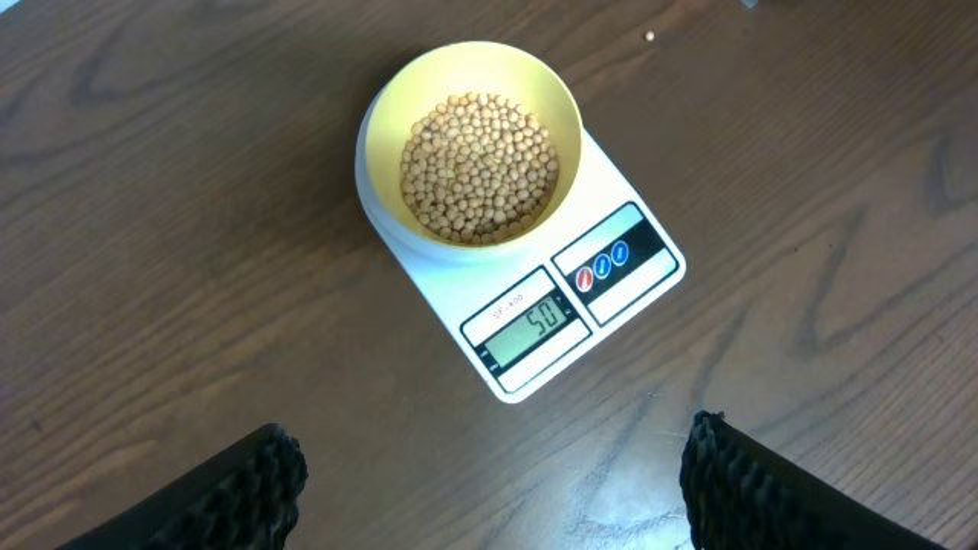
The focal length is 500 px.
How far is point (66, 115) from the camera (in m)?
0.37
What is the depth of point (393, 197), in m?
0.28
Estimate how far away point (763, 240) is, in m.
0.34
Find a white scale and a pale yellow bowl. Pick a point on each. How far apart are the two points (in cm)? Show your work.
White scale: pixel (527, 307), depth ≈ 31.7 cm
Pale yellow bowl: pixel (491, 67), depth ≈ 29.3 cm
Offset across the image ≈ 14.5 cm
Depth offset = 31.7 - 29.3 = 2.4 cm
Distance = √(offset across the image² + depth offset²) = √(14.5² + 2.4²) = 14.7 cm
